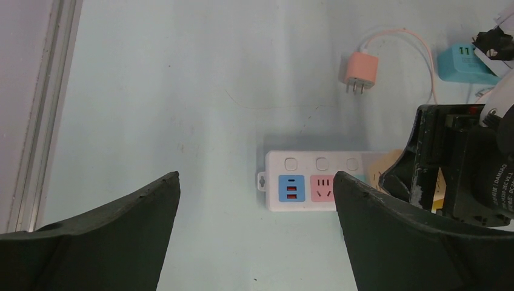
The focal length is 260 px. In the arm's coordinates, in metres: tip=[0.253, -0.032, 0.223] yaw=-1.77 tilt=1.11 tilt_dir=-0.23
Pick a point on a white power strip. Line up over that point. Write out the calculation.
White power strip: at (295, 182)
Where the gripper would land: (248, 197)
Error right in the image ≈ 0.060 m
Error up in the image ≈ 0.017 m
Image right, in the arm's axes = (cos(yaw), sin(yaw)) = (cos(-1.77), sin(-1.77)) = (-0.198, -0.980)
Image up, in the arm's axes = (-sin(yaw), cos(yaw)) = (0.980, -0.198)
Move = error right * image right + error up * image up = 0.060 * (-0.198, -0.980) + 0.017 * (0.980, -0.198) = (0.005, -0.062) m
New position = tip + move = (0.253, -0.032) + (0.005, -0.062) = (0.258, -0.094) m
Length of the move = sqrt(0.005^2 + (-0.062)^2) = 0.062 m
Lined up already (within 0.02 m)? 0.062 >= 0.02, so no
